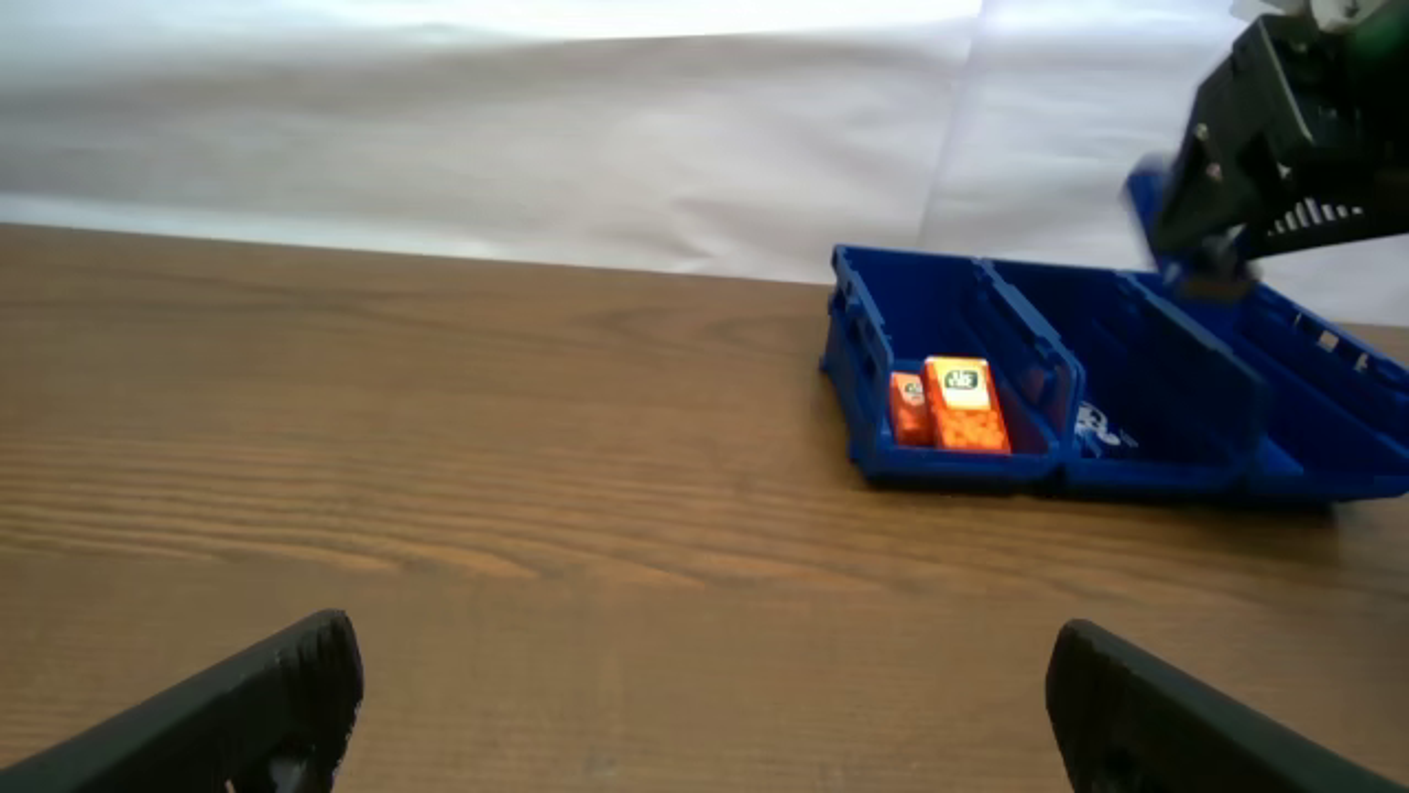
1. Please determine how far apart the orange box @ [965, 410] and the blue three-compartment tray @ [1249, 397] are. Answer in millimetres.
The direct distance between the orange box @ [965, 410] and the blue three-compartment tray @ [1249, 397] works out to 142 millimetres.
